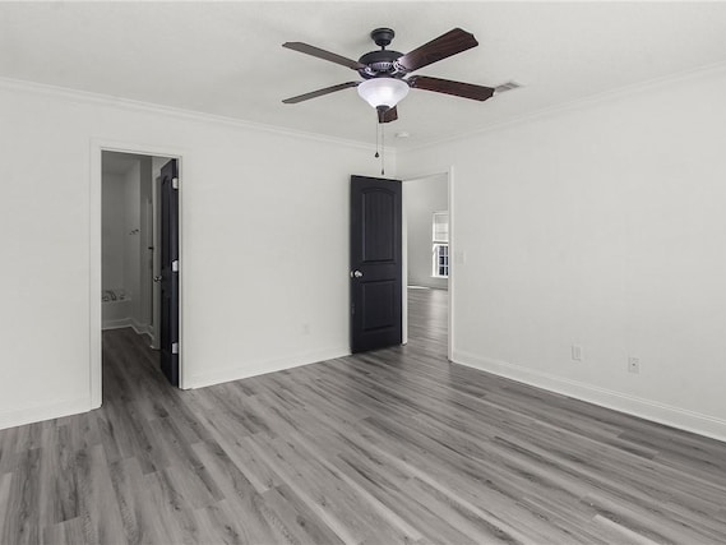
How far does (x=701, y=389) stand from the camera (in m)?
3.16

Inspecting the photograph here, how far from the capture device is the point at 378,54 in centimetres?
230

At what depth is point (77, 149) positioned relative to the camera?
3418 mm

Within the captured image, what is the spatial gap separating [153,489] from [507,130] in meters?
4.09

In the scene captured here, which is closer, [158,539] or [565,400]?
[158,539]

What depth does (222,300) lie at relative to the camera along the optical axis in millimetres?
4268

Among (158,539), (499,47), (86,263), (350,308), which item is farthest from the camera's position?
(350,308)

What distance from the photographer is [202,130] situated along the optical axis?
160 inches

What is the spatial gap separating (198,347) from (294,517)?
92.3 inches

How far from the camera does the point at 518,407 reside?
361 centimetres

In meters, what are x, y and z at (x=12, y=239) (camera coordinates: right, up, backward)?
(-2.55, 0.24, -3.18)

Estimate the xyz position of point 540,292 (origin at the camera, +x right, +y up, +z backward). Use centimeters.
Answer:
(164, -19, -413)

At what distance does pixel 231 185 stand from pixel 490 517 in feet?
11.4

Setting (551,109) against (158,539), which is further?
(551,109)

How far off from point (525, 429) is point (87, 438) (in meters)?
3.06

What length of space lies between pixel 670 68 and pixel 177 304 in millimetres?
4260

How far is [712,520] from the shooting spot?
85.9 inches

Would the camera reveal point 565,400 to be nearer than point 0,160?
No

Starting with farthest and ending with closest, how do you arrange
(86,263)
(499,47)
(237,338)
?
(237,338) → (86,263) → (499,47)

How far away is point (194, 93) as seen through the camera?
3454 mm

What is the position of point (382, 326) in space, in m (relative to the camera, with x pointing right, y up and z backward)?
(0.23, -0.66, -5.47)

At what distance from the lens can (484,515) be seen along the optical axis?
221 cm

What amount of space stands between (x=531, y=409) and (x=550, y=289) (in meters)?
1.11
